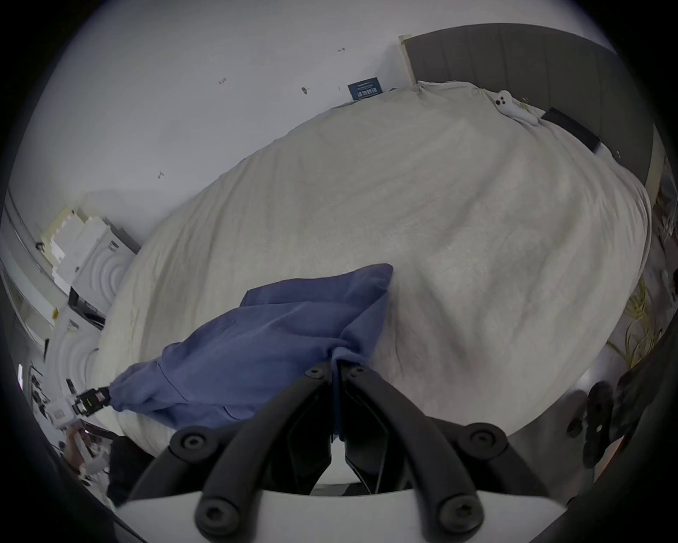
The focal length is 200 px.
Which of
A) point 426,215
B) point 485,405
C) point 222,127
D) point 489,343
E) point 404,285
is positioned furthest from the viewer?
point 222,127

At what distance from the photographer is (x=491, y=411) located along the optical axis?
3.51 inches

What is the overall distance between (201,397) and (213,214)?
0.463m

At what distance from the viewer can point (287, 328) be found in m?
0.160

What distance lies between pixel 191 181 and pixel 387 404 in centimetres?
138.9

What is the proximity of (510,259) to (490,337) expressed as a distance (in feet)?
0.253

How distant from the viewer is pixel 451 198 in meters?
0.203

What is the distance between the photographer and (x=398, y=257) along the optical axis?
0.610 feet

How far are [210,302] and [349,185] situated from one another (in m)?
0.272

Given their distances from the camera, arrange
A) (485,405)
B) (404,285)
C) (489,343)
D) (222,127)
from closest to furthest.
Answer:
(485,405) < (489,343) < (404,285) < (222,127)

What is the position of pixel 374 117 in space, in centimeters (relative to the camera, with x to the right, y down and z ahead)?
(10.3, -45.2, 46.9)

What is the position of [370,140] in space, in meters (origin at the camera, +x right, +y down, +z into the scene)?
(0.066, -0.280, 0.365)

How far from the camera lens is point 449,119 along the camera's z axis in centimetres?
31.9

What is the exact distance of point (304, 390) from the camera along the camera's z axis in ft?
0.236

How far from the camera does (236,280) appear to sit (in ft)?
0.846

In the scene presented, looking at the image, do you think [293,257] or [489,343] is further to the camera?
[293,257]

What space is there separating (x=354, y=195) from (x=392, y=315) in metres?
0.182

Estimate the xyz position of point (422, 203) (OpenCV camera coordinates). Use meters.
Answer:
(0.098, -0.081, 0.215)

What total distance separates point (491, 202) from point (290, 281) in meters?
0.242

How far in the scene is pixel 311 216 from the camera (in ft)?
0.901

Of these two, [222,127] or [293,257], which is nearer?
[293,257]

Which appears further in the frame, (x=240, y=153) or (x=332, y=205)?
(x=240, y=153)

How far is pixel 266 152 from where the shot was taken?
69.3cm
